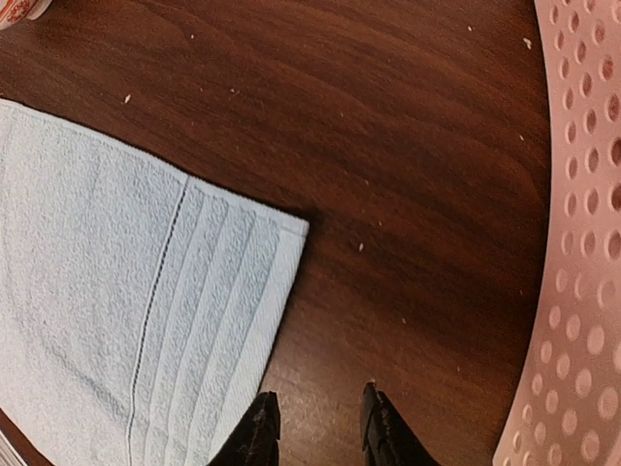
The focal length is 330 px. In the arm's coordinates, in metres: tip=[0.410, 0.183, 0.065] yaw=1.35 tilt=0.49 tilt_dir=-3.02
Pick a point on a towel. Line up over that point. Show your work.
Towel: at (147, 277)
Spot straight below the gripper: (340, 355)
Offset right in the image ≈ -0.102 m
Offset up in the image ≈ 0.034 m
Image right, in the arm's axes = (cos(yaw), sin(yaw)) = (cos(1.35), sin(1.35)) = (0.219, 0.976)
Image up, in the arm's axes = (-sin(yaw), cos(yaw)) = (-0.976, 0.219)
Move = offset right * image right + offset up * image up = -0.102 * (0.219, 0.976) + 0.034 * (-0.976, 0.219) = (-0.056, -0.092) m
New position = tip + move = (0.410, 0.183) + (-0.056, -0.092) = (0.354, 0.091) m
Distance to move = sqrt((-0.056)^2 + (-0.092)^2) = 0.108 m
Lined up to begin with (within 0.02 m)? 0.108 >= 0.02, so no
